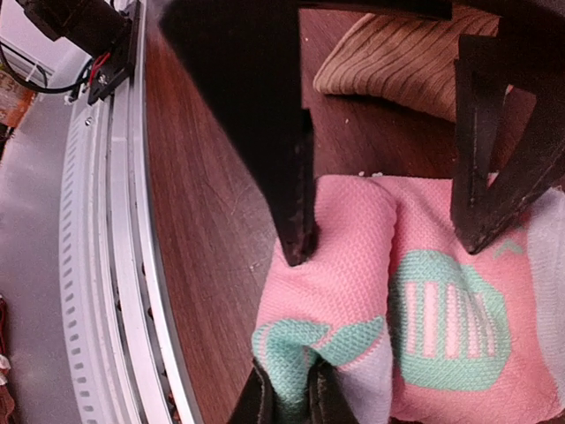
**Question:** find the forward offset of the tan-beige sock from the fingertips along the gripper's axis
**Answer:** Approximately 6.4 cm

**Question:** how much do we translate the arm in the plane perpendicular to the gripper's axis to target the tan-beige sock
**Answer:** 4.5 cm right / 10.1 cm up

